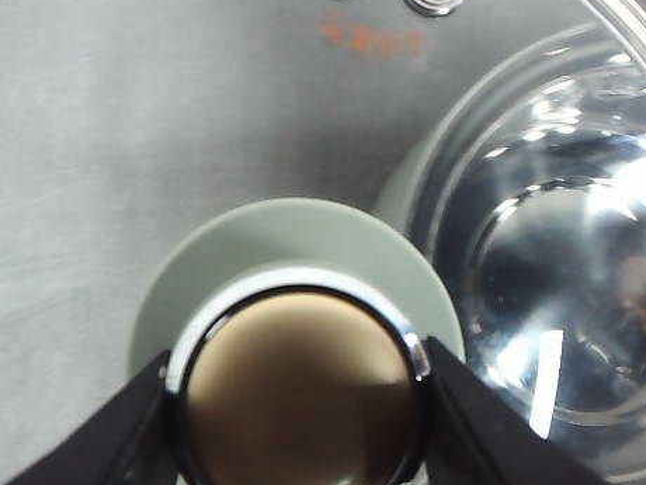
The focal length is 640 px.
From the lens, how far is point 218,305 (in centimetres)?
10.7

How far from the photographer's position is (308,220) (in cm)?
12.6

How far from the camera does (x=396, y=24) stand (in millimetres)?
432

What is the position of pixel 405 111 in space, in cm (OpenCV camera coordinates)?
(5.5, -8.8, 42.4)

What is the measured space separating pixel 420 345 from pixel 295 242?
1.21 inches

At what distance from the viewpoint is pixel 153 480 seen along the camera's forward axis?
0.327 feet

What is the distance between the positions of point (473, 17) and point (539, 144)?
0.131 meters

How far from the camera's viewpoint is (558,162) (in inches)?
14.30

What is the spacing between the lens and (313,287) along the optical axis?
0.354 ft

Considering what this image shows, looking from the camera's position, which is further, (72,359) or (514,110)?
(72,359)

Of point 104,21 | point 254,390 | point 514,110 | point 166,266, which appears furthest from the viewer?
point 104,21

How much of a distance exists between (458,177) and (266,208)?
0.179 m

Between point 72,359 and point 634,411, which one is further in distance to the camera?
point 72,359

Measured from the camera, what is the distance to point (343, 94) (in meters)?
0.424

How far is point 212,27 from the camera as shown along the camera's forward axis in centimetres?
42.8

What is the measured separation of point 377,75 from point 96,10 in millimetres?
197

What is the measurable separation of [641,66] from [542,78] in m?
0.131

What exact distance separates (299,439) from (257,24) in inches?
14.67

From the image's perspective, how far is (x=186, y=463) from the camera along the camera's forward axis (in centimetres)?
10.7

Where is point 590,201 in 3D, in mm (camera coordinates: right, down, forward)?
(156, -24, 375)

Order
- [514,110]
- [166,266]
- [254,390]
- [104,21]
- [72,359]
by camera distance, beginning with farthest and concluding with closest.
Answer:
[104,21], [72,359], [514,110], [166,266], [254,390]

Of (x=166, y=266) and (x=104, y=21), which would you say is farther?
(x=104, y=21)

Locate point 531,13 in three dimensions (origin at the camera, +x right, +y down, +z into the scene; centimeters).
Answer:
(14.3, -15.8, 43.6)
